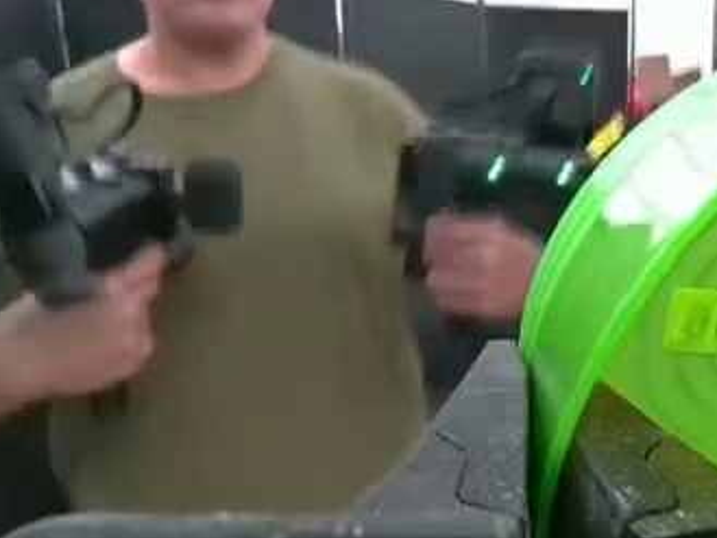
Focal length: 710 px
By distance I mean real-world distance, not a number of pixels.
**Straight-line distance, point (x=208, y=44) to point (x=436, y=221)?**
31.1 centimetres

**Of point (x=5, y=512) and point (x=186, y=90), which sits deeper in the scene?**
point (x=5, y=512)

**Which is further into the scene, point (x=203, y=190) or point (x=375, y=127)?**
point (x=375, y=127)

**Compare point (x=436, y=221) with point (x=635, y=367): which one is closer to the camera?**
point (x=635, y=367)

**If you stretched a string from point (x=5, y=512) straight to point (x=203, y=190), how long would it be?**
122.9 centimetres

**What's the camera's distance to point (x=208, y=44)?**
66.4 centimetres

